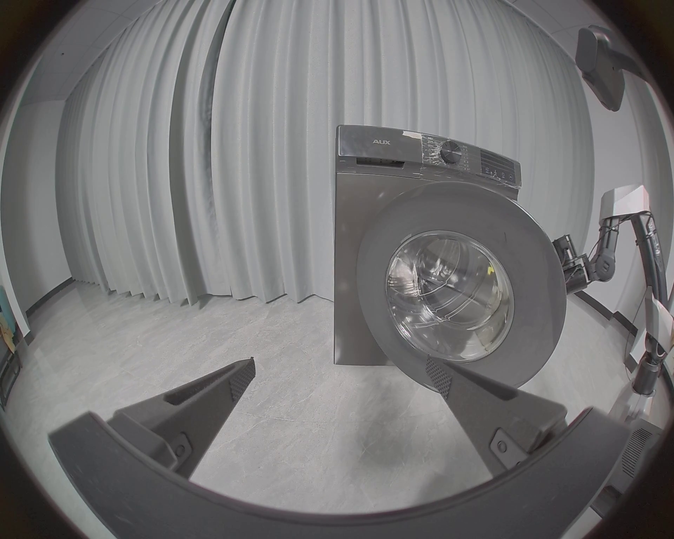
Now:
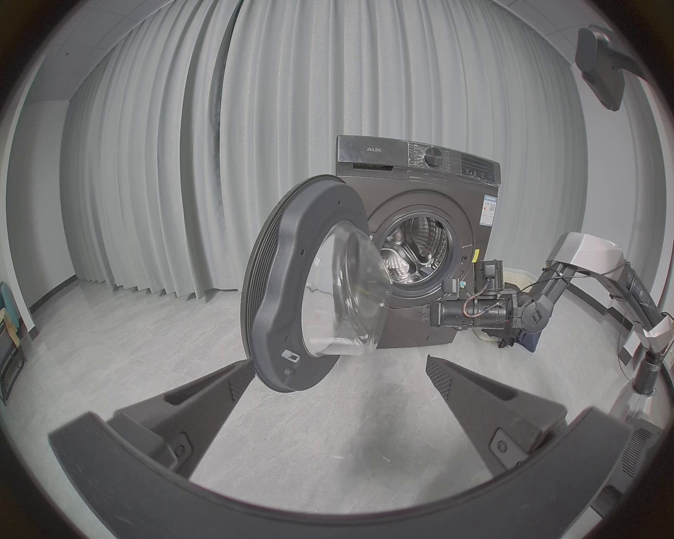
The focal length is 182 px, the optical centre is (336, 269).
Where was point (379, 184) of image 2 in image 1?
[387, 183]
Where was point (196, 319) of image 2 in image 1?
[187, 329]
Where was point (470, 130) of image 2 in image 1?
[479, 127]
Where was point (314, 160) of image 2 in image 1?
[312, 157]
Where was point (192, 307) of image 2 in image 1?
[184, 314]
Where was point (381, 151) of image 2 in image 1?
[389, 144]
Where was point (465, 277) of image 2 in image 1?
[480, 289]
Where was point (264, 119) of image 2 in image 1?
[258, 114]
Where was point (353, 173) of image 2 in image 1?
[356, 170]
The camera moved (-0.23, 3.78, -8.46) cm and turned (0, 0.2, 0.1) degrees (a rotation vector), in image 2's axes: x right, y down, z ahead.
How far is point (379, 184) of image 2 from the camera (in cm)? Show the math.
In image 1: (387, 183)
Lens distortion: small
With the camera's turn undone = (387, 183) rotated by (0, -0.2, -0.1) degrees = (386, 183)
Disparity in x = 386 - 379 = 7 px, too small to triangulate
Estimated depth ≈ 50.9 cm
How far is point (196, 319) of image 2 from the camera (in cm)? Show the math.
In image 1: (187, 329)
Lens distortion: too large to triangulate
Estimated depth ≈ 90.5 cm
